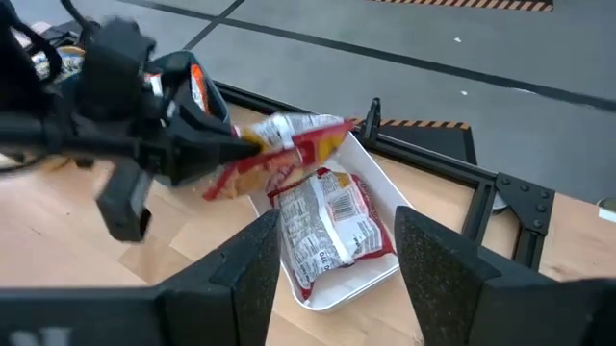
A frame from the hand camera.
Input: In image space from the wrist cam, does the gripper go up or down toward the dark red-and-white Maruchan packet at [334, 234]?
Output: down
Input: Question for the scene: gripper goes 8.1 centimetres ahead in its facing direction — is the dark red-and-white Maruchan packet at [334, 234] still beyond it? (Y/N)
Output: Y
